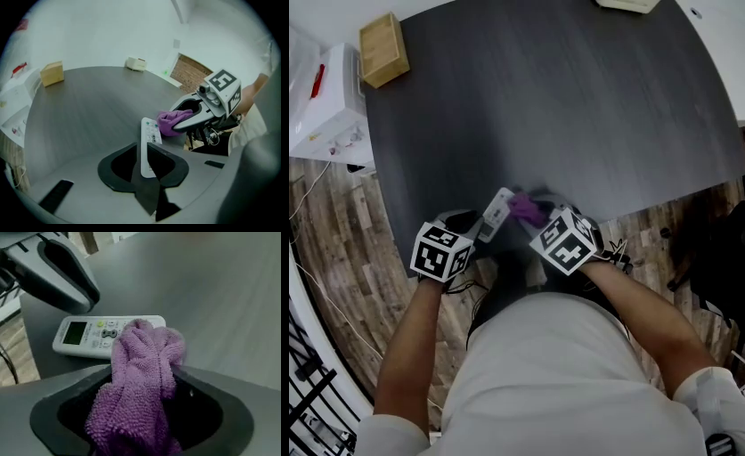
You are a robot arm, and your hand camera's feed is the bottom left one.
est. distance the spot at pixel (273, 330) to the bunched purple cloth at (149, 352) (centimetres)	15.7
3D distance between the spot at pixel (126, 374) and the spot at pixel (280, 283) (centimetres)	27.4
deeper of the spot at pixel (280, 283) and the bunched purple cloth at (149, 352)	spot at pixel (280, 283)
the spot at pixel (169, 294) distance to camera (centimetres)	21.0
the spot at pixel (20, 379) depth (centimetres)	106.2
